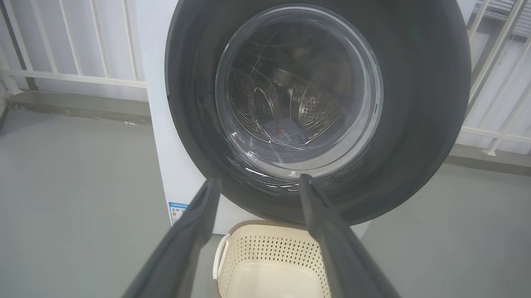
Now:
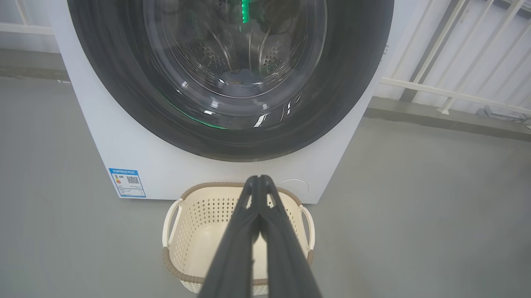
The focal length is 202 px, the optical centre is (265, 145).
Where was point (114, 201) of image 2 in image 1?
[165, 231]
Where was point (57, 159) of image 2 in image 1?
[121, 189]
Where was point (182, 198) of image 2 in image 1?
[230, 233]
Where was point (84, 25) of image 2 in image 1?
[174, 92]
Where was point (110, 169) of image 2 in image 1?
[169, 203]
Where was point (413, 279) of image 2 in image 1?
out of view
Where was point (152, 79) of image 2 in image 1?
[217, 130]
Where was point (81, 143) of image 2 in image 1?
[140, 176]
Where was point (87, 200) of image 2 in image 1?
[143, 228]
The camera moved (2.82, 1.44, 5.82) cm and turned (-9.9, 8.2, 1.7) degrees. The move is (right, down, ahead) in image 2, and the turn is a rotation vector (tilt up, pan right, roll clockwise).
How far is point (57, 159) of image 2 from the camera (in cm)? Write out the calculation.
In image 1: (121, 189)
Lens distortion: too large to triangulate
Estimated depth ~ 60.6 cm
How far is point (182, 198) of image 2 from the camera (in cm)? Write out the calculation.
In image 1: (230, 233)
Lens distortion: small
Without the rotation = (230, 233) rotated by (9.9, -8.2, -1.7) degrees = (204, 198)
Parallax in x = 204 - 182 = 22 px
Pixels from centre = 204 - 265 = -61 px
Depth = (focal length * move right - pixels from centre * move ahead) / parallax = (202 * 2.82 - (-61) * 5.82) / 22 = (569.64 - (-355.02)) / 22 = 924.66 / 22 = 42.0 cm
